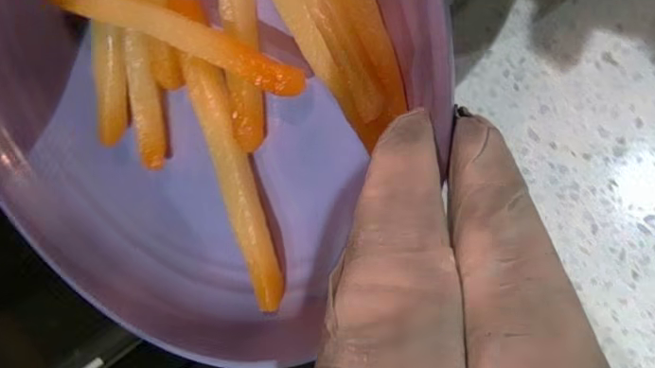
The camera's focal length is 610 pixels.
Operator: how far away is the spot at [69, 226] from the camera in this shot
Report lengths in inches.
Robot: 8 inches
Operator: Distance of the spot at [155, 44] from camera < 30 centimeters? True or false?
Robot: true
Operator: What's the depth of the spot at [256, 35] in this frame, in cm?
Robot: 16 centimeters
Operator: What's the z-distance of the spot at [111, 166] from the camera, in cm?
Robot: 20 centimeters
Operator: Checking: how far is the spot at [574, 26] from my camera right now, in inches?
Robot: 7 inches
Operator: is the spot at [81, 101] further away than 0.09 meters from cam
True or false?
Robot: true
